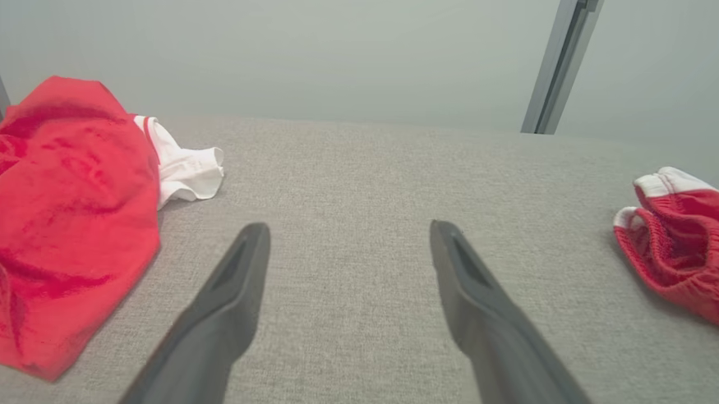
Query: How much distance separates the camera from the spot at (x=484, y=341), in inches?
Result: 2.9 in
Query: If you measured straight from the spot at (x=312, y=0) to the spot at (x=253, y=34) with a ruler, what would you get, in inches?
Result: 4.4 in
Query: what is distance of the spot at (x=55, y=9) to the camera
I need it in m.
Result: 0.626 m
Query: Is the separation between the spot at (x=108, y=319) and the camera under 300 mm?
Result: Yep
